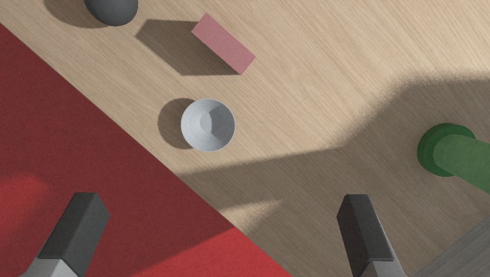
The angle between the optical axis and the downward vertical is 13 degrees.
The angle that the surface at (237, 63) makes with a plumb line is 90 degrees.
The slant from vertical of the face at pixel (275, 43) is 90 degrees.
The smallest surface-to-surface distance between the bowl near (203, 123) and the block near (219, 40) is 48 mm.
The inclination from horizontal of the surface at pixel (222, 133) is 51 degrees.
